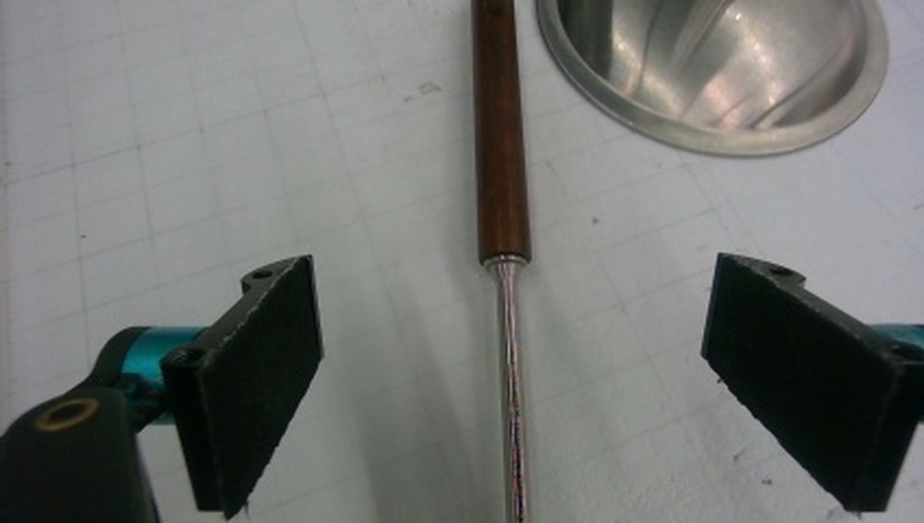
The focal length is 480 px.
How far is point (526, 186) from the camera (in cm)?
15.4
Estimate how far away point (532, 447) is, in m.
0.138
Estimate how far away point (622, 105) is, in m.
0.179
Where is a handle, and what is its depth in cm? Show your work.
Position in the image: (497, 116)
Opposite edges: (476, 132), (521, 129)
Apparent size = sqrt((521 - 476)^2 + (132 - 129)^2) = 45 px
Real size: about 1.5 cm
Distance from the camera = focal length * real size / apparent size = 480 * 1.5 / 45 = 16.0 cm
